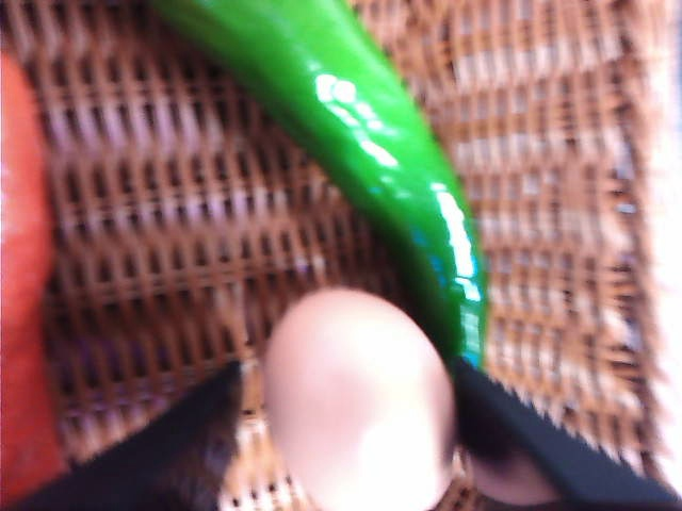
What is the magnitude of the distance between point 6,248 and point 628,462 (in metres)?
0.150

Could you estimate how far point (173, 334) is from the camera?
12.1 centimetres

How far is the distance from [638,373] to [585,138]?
2.35 inches

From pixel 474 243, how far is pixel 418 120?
1.31 inches

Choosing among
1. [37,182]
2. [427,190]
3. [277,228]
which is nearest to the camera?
[37,182]

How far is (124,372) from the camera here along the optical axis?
0.385 ft

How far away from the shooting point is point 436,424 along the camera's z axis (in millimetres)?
98

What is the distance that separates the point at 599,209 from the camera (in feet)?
0.383

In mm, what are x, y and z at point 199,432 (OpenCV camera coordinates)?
(-28, 32, 89)

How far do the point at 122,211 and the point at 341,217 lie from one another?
0.180ft

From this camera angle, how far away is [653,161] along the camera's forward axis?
4.28 inches

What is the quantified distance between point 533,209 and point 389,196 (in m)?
0.044

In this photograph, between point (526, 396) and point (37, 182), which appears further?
point (526, 396)

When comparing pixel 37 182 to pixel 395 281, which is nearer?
pixel 37 182

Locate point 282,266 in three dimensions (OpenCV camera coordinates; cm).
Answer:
(-1.9, 0.3, 13.0)

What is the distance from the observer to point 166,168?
115 mm

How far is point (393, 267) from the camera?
5.50 inches

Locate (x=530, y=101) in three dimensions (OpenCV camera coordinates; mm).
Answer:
(43, -38, 120)

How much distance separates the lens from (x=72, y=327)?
11.2 cm

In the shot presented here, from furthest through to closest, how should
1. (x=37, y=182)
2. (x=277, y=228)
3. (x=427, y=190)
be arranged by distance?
(x=277, y=228), (x=427, y=190), (x=37, y=182)

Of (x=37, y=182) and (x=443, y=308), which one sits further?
(x=443, y=308)

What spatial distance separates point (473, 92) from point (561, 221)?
0.041m

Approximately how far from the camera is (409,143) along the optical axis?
0.102 meters
